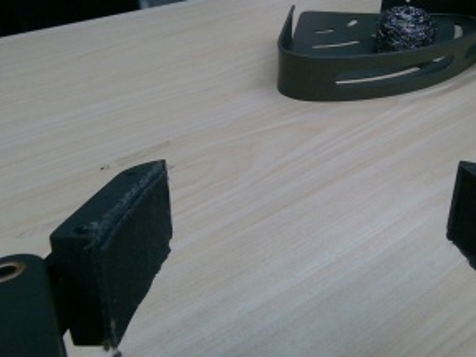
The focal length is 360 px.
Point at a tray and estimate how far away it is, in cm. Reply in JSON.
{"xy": [325, 83], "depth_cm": 29.7}
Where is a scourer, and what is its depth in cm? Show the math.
Position in the image: (407, 27)
Opposite edges: (378, 29), (437, 29)
Span in the image = 437 - 378 = 59 px
Real span ≈ 5.7 cm
Distance = focal length * real span / span in the image = 360 * 5.7 / 59 = 34.8 cm
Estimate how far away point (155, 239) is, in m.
0.087
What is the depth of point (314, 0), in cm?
49.8
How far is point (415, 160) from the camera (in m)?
0.250
